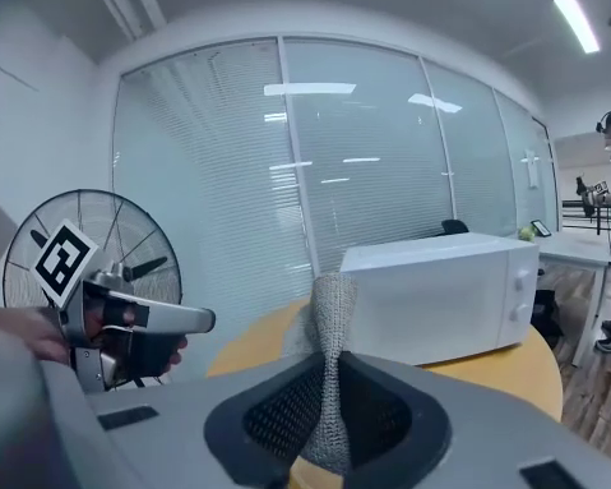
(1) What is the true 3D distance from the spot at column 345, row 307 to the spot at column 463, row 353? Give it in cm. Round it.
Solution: 43 centimetres
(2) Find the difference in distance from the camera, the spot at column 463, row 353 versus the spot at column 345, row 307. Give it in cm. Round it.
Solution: 20 centimetres
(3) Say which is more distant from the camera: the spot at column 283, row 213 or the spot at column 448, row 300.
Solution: The spot at column 283, row 213
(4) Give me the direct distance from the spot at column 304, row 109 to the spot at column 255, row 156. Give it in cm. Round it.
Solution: 39 centimetres
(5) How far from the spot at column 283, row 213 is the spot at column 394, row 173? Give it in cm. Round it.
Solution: 73 centimetres
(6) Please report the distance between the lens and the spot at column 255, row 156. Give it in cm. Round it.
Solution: 99 centimetres
